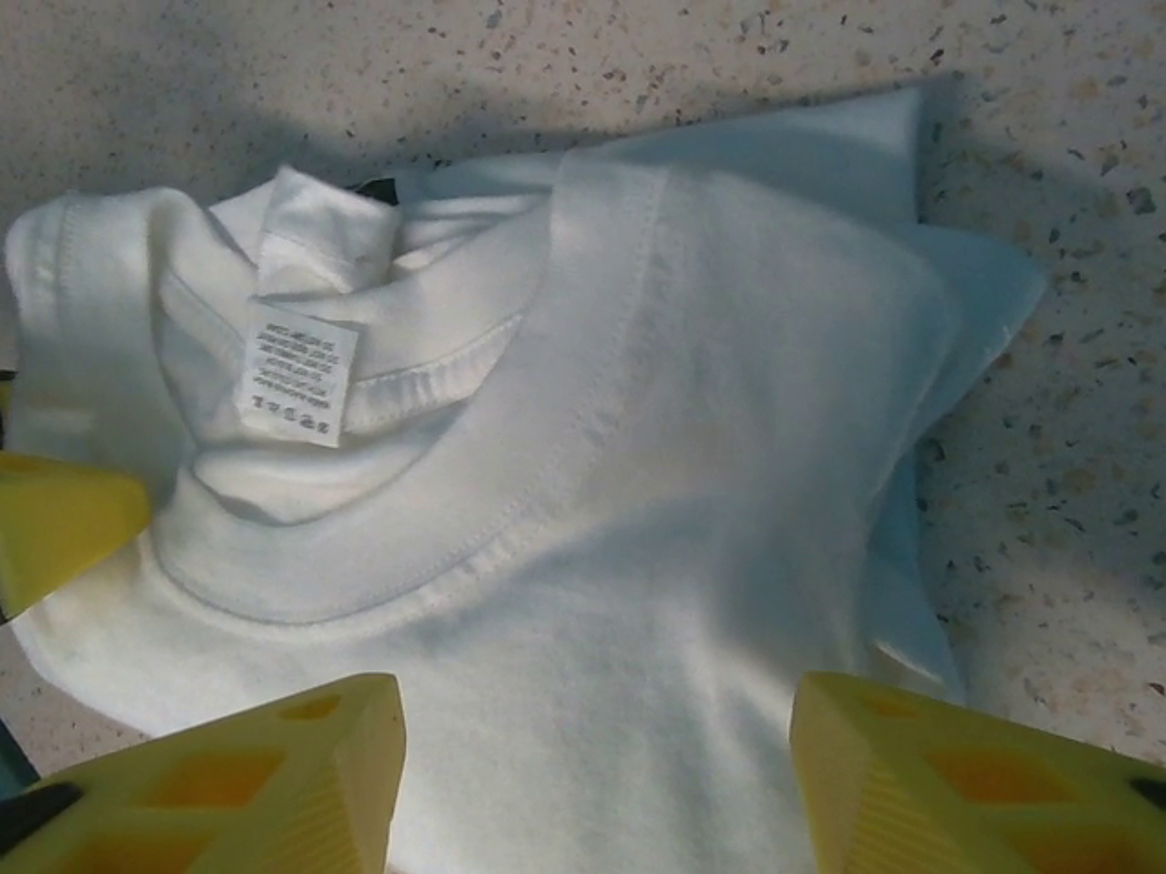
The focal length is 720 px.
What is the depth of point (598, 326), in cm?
13.4
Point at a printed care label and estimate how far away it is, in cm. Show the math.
Location: (297, 355)
Edges: (283, 438), (305, 318)
Size in pixels = √((305 − 283)² + (438 − 318)²) = 122 px
True size ≈ 2.8 cm
Depth = focal length × true size / size in pixels = 720 × 2.8 / 122 = 16.5 cm
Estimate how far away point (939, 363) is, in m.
0.120
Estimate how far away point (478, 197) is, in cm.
17.3
